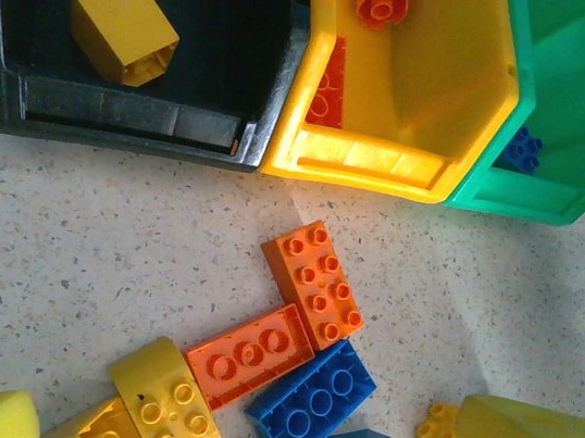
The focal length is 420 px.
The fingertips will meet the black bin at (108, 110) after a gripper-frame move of 0.058 m to the left, 0.049 m up and 0.117 m forward.
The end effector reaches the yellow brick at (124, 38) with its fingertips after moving 0.055 m to the left, 0.076 m up and 0.143 m forward.
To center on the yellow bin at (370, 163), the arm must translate right.
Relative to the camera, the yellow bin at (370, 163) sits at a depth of 0.221 m.
